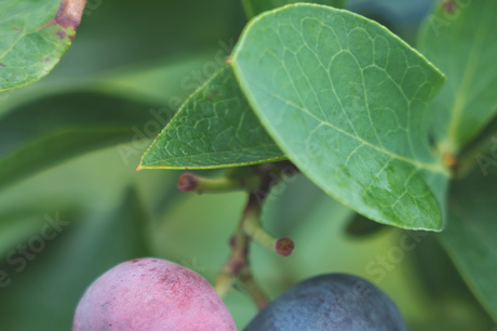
Depth of the berry stem at (x=253, y=234) from the viewer? Give it in cm.
I'd estimate 11.1 cm.

I need the actual distance from point (x=76, y=236) to the berry stem at (x=253, y=234), not the on-screen one. Give it in cm.
The distance is about 3.1 cm.

Which has the lower depth value, point (x=76, y=236) or point (x=326, y=115)?
It looks like point (x=326, y=115) is nearer.

Estimate the camera's range to point (x=393, y=134). Give it in cm.
10.3 cm or so.

depth of point (x=313, y=306)
Give it in cm.
It's roughly 10.9 cm from the lens.

From point (x=393, y=134), how far is point (x=326, y=115)? Give it in cm.
~0.9 cm

